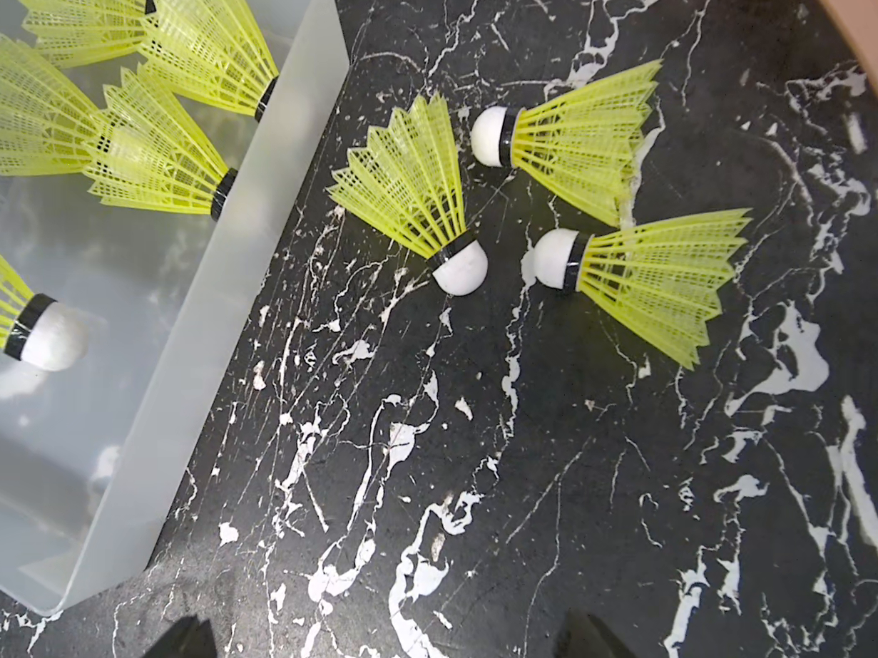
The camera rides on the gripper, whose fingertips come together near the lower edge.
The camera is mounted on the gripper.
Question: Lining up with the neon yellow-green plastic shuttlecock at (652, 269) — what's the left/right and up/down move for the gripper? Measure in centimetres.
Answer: right 10.5, up 3.5

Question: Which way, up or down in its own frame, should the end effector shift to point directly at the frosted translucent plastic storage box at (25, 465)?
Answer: down

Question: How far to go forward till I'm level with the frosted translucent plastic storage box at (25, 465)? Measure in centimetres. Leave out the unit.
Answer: 14.9

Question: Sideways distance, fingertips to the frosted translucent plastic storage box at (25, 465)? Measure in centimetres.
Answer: left 20.1

